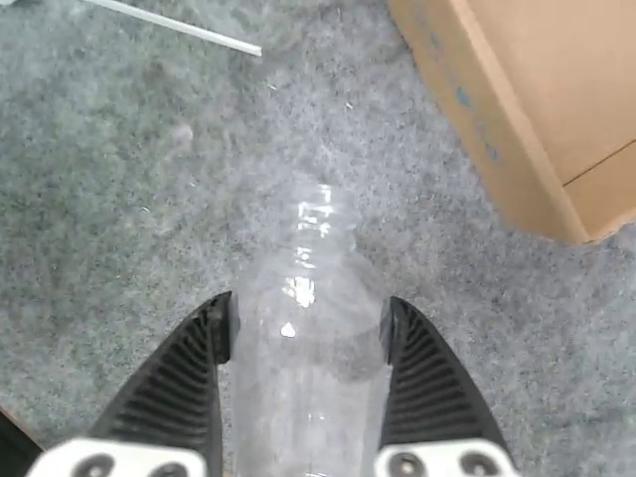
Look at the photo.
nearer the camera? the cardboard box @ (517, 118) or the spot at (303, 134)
the cardboard box @ (517, 118)

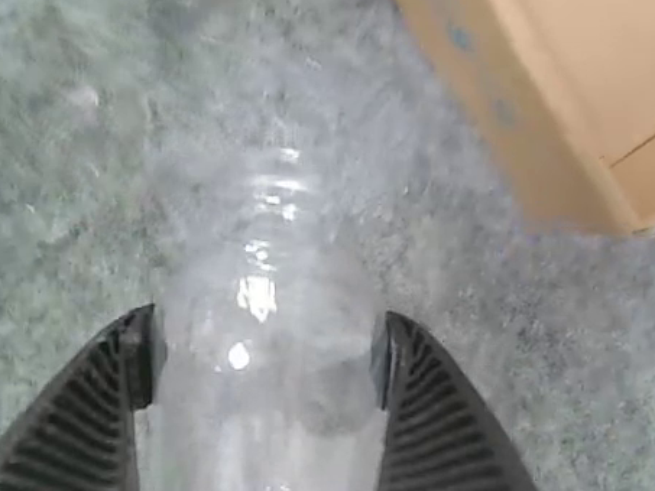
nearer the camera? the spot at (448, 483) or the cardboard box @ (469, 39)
the spot at (448, 483)

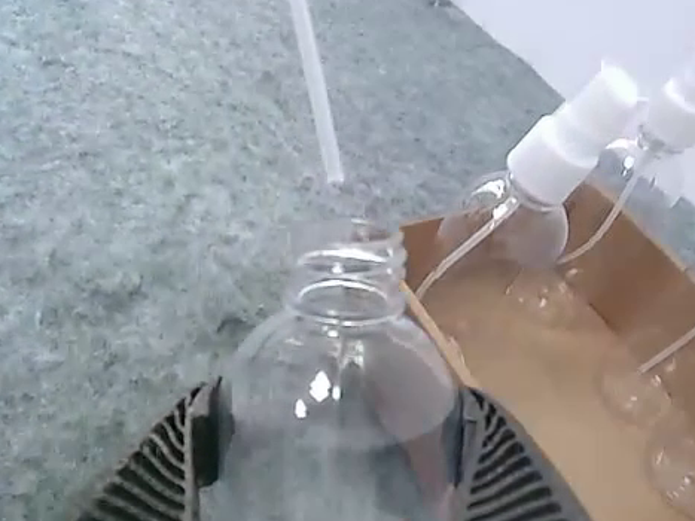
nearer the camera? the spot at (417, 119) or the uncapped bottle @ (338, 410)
the uncapped bottle @ (338, 410)

